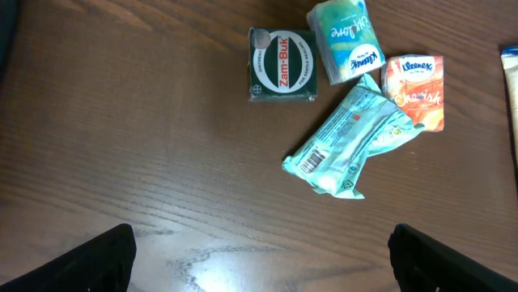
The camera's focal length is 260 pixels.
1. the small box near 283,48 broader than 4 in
No
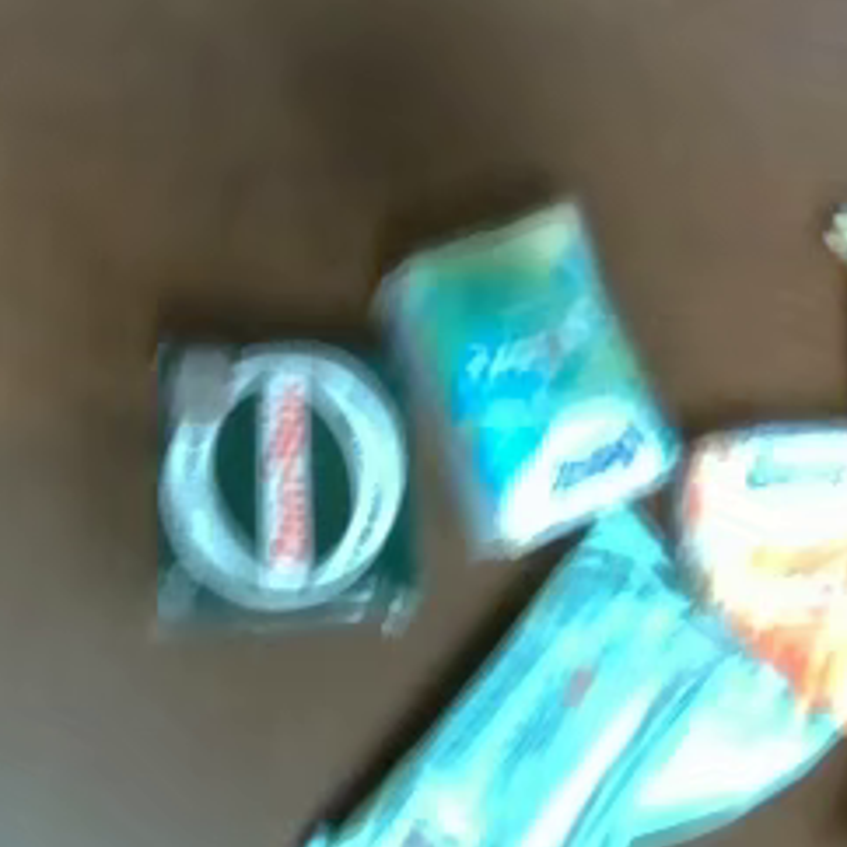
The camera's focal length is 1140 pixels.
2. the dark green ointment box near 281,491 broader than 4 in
No
